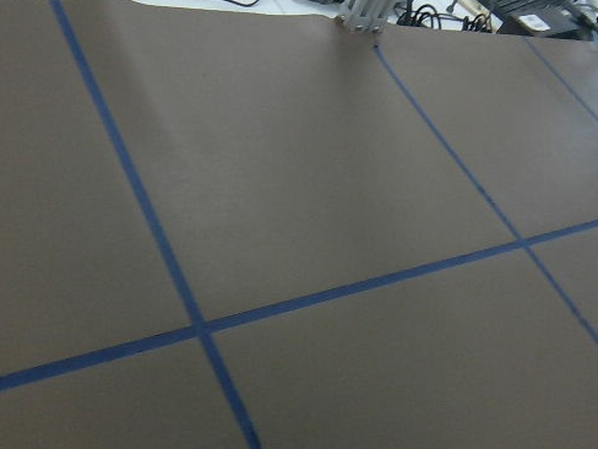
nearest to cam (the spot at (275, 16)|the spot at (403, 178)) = The spot at (403, 178).
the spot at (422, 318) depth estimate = 51.4 cm.
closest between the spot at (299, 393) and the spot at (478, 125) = The spot at (299, 393).
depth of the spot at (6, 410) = 34.5 cm.
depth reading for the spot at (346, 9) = 78.5 cm.
